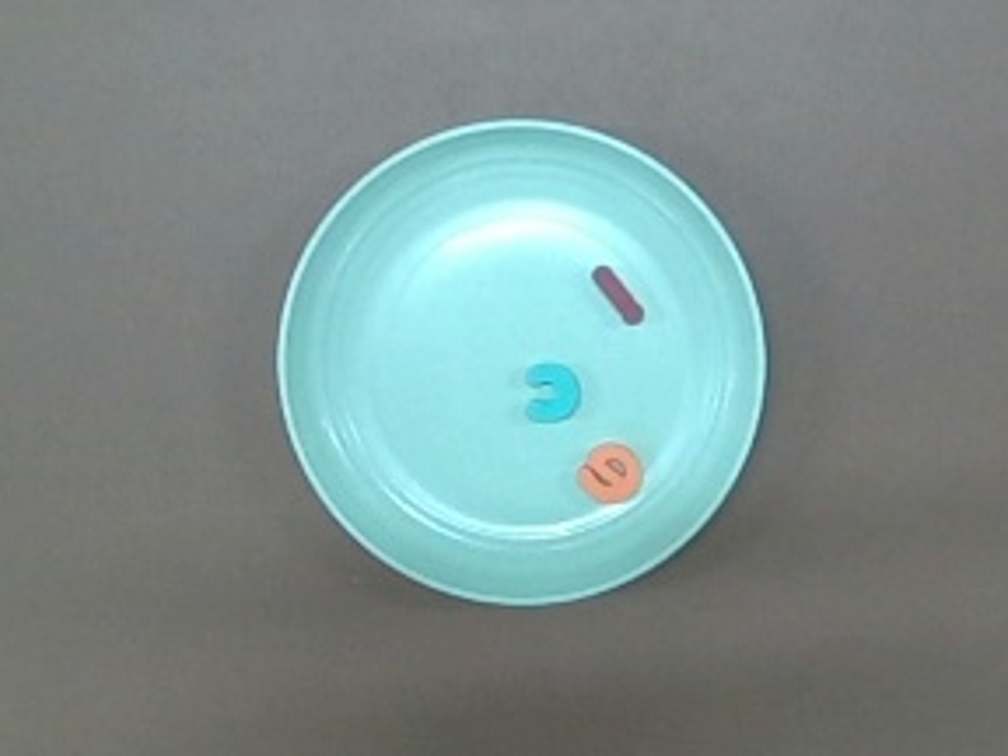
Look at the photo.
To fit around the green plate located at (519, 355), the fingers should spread 0.197 m.
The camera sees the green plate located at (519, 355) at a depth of 0.568 m.
